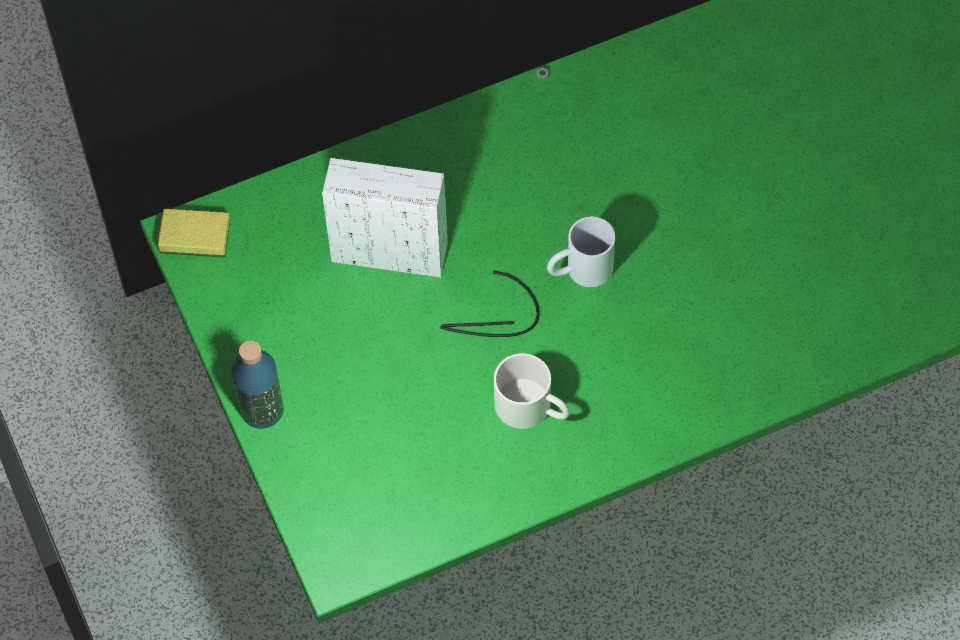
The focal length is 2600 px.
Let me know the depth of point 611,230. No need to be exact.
Approximately 3.8 m.
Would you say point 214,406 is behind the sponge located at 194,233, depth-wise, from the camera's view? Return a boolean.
True
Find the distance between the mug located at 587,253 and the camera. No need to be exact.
3.8 m.
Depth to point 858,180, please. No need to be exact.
3.9 m.
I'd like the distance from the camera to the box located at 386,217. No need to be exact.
About 3.7 m.
